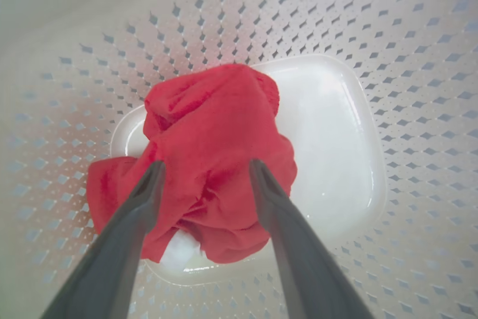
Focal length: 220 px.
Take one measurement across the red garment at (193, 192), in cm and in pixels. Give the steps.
Actual size ~ 13.4 cm
Edge pixels: (166, 81), (211, 260)
Size in pixels = sqrt((211 - 166)**2 + (260 - 81)**2) = 185 px
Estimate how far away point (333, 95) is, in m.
0.220
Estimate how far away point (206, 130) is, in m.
0.135
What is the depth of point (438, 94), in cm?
15.6
